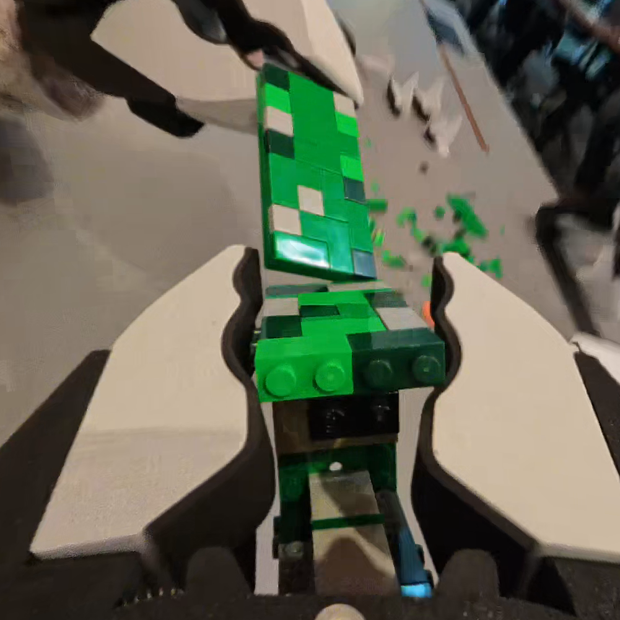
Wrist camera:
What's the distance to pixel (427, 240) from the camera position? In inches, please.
about 19.4 in
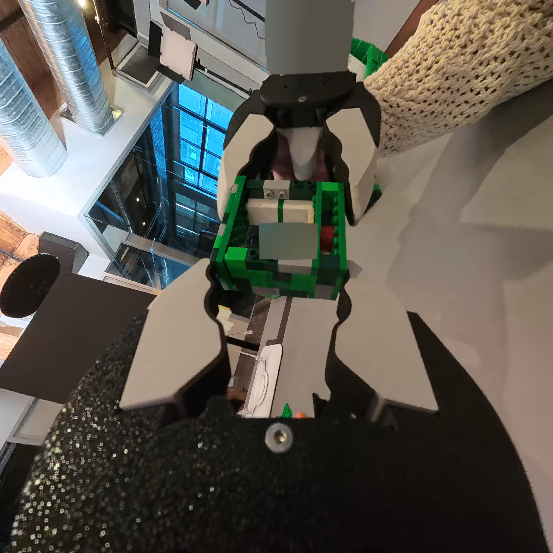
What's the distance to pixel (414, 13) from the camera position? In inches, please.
about 20.1 in
